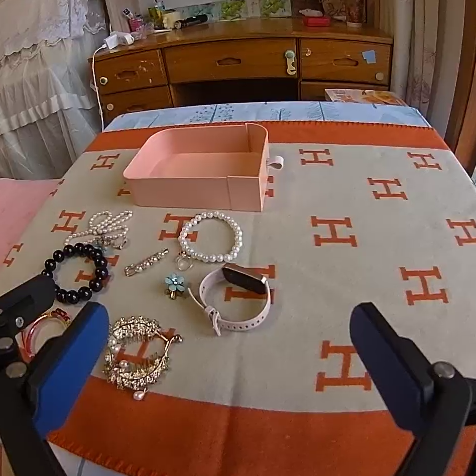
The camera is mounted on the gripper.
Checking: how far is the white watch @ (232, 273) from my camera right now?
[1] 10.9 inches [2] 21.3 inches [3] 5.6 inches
[1] 10.9 inches

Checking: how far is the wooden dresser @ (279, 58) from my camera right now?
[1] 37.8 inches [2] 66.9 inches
[1] 37.8 inches

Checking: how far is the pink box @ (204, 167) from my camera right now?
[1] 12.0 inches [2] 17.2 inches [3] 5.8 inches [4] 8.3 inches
[2] 17.2 inches

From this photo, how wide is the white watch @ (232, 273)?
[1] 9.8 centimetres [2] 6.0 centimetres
[2] 6.0 centimetres

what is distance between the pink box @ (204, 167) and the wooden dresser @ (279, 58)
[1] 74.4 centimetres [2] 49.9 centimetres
[1] 74.4 centimetres

